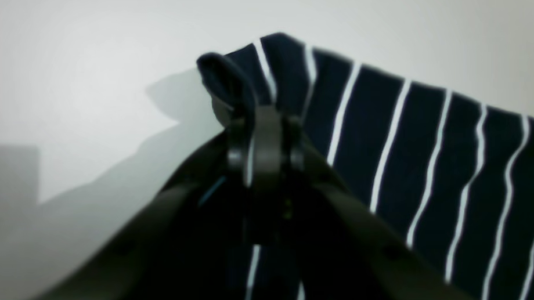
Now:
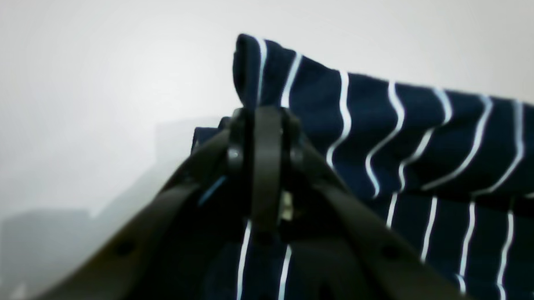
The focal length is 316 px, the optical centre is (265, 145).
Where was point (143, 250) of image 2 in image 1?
on the gripper
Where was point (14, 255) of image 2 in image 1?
out of view
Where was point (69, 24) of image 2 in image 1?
out of view
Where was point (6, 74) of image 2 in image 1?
out of view
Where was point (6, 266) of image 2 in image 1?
out of view
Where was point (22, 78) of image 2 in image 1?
out of view
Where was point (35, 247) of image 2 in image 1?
out of view
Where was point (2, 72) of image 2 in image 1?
out of view
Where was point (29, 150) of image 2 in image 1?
out of view
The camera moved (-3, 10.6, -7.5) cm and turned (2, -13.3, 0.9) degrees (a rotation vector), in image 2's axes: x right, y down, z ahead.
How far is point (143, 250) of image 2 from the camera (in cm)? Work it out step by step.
Match in image 1: it moves with the camera, so can't triangulate
Depth: about 6.2 cm
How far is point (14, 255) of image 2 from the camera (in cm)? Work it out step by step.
Match in image 1: out of view, so can't triangulate
Depth: about 19.0 cm
